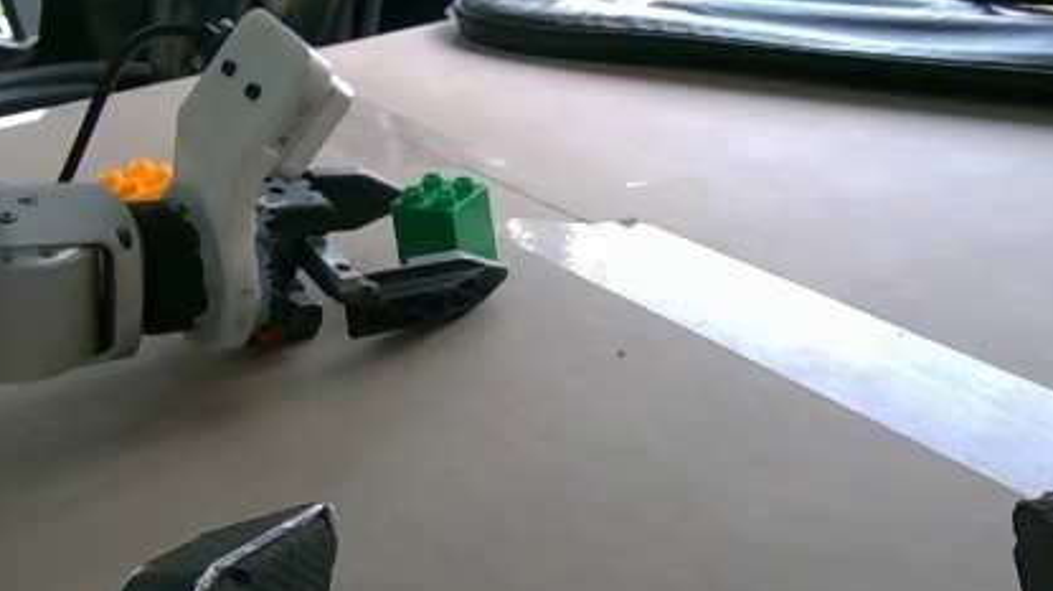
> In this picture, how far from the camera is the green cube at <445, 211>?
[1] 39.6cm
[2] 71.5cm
1
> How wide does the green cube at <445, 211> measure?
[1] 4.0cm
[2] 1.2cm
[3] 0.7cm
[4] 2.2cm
1
